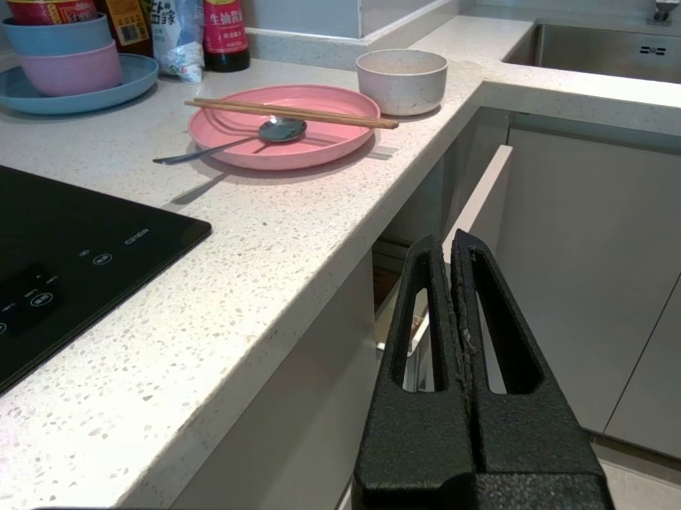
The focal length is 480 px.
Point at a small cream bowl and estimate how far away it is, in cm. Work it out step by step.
Pixel: (402, 80)
Edges: (358, 83), (445, 83)
Size in the image = 445 - 358 = 87 px
Actual size: about 10.6 cm
Distance from the camera = focal length * actual size / size in the image = 480 * 10.6 / 87 = 58.5 cm
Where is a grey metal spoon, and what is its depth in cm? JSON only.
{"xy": [240, 140], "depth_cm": 49.2}
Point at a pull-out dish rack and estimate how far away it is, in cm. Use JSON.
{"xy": [477, 203], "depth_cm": 58.3}
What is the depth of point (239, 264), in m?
0.35
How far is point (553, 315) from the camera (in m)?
0.93
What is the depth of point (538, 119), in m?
0.72
